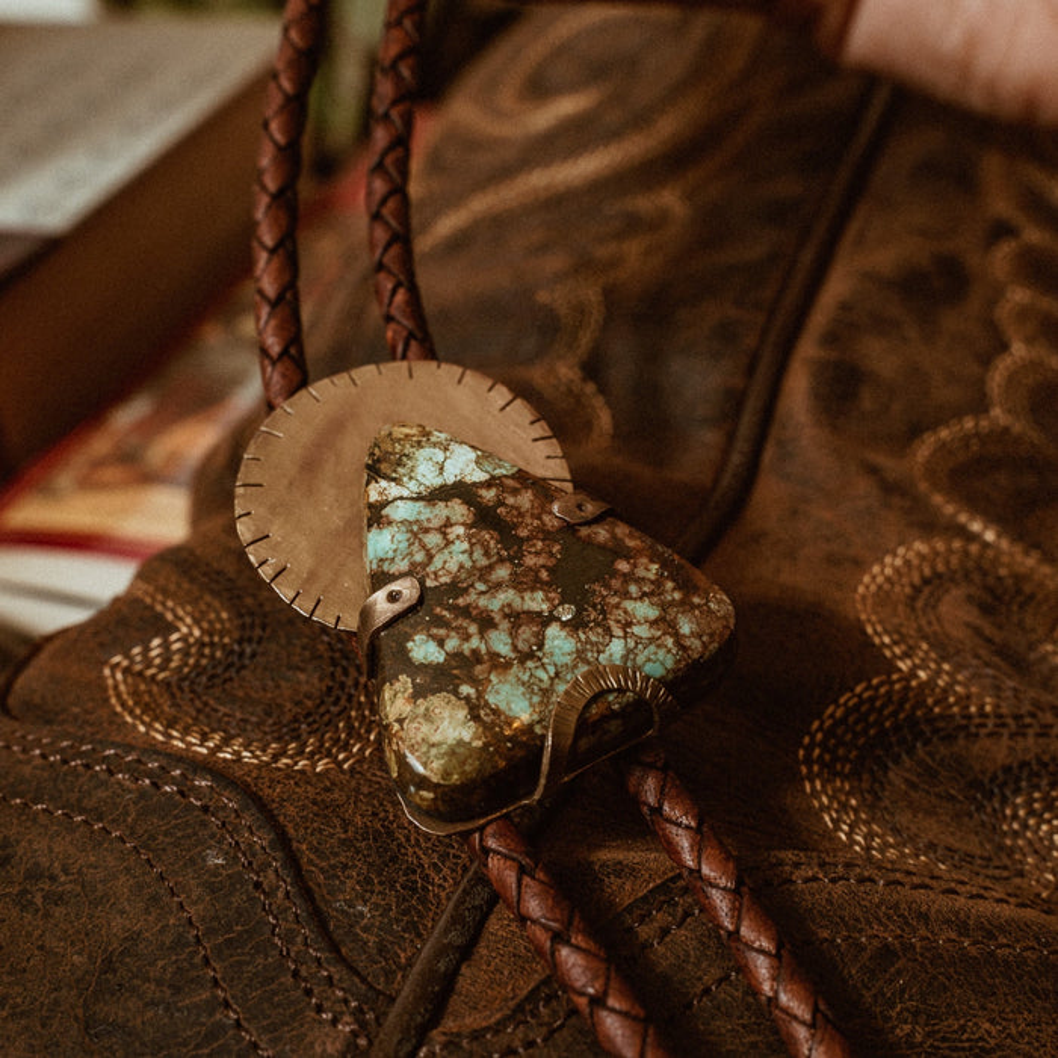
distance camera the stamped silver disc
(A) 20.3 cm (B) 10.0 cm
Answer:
A
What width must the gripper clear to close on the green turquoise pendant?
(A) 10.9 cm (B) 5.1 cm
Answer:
B
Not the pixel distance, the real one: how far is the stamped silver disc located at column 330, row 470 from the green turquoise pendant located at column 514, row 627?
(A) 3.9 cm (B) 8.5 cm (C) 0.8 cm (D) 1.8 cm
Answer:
A
